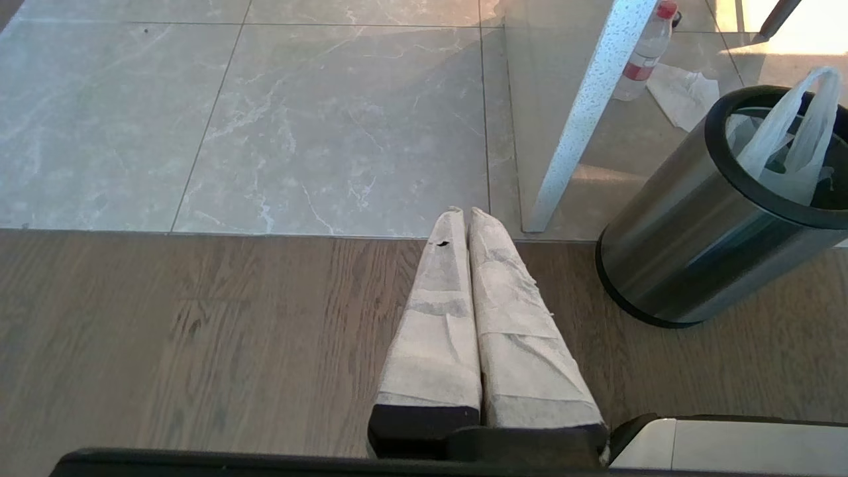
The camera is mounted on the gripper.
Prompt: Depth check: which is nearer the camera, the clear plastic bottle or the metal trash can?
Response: metal trash can

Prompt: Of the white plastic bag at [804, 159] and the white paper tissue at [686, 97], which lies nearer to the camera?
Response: white plastic bag

